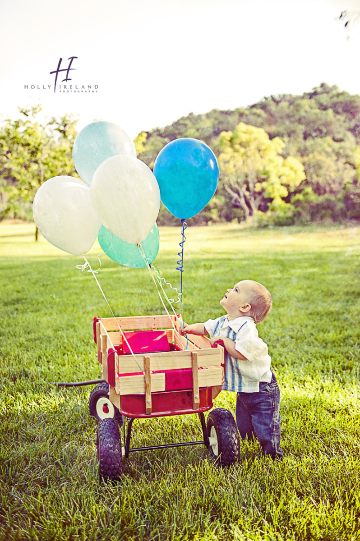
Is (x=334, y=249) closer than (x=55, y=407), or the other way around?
(x=55, y=407)

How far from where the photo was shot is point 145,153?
1089 cm

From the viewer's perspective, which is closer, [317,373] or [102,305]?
[317,373]

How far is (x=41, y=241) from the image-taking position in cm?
1298

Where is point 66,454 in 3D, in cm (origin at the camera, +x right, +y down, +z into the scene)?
(-50, 81, 191)

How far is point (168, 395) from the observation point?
167cm

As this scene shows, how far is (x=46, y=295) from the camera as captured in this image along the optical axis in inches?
229

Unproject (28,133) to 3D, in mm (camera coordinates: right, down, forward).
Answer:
(-4208, -3795, 12000)

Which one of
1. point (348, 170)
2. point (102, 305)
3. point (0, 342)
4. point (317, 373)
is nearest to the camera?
point (317, 373)

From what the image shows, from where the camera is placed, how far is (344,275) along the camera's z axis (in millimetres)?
7453

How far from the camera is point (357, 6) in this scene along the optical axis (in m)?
5.09

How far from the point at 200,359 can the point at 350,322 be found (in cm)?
302

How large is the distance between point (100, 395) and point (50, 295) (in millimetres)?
3854

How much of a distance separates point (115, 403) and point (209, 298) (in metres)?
3.44

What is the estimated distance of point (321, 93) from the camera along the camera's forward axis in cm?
1495

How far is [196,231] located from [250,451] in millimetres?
10247

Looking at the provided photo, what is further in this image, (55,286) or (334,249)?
(334,249)

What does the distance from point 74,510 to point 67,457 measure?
0.38 m

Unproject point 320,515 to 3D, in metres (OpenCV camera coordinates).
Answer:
(0.49, 0.86, 1.51)

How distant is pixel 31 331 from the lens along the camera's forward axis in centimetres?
404

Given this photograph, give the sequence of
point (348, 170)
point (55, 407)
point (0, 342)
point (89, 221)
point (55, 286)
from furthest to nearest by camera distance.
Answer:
point (348, 170) > point (55, 286) > point (0, 342) > point (55, 407) > point (89, 221)

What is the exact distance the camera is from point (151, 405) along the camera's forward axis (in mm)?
1648

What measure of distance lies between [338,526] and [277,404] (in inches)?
20.3
